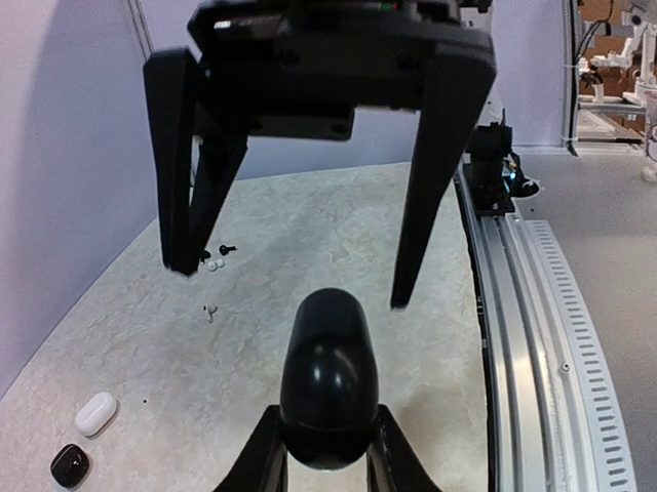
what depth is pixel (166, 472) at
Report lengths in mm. 277 mm.
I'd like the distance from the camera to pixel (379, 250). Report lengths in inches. 20.3 in.
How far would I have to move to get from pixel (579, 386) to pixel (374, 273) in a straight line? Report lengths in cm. 30.0 cm.
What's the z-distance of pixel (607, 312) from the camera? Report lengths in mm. 317 mm.
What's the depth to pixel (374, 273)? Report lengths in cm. 47.6 cm.
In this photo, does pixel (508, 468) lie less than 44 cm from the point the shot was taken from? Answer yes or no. Yes.
